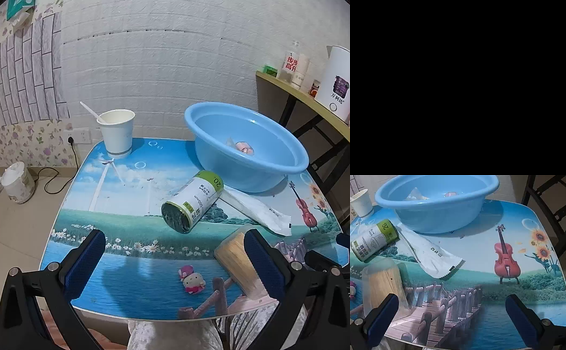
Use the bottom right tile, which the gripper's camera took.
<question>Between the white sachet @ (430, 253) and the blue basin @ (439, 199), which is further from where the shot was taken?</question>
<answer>white sachet</answer>
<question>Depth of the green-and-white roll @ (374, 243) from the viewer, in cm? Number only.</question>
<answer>19.9</answer>
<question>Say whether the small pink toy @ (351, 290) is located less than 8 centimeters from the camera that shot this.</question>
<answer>no</answer>
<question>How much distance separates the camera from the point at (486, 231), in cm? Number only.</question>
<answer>25.0</answer>
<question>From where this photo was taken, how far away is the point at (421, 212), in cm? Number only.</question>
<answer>17.8</answer>
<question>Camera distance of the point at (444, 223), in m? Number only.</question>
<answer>0.207</answer>
